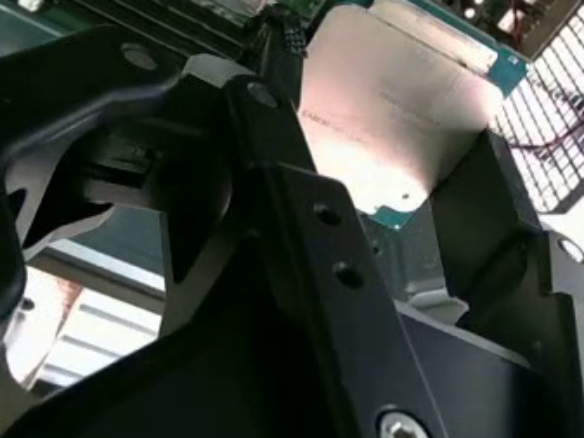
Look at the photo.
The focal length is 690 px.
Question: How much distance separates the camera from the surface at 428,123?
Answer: 14.9 centimeters

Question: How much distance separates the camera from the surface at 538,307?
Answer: 10.7 centimeters

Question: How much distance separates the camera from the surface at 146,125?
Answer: 10.4 centimeters

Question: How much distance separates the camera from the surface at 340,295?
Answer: 7.8 centimeters

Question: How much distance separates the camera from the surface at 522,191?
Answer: 13.8 centimeters

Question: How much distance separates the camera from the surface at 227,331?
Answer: 7.8 centimeters

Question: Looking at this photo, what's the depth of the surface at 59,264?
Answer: 25.7 centimeters

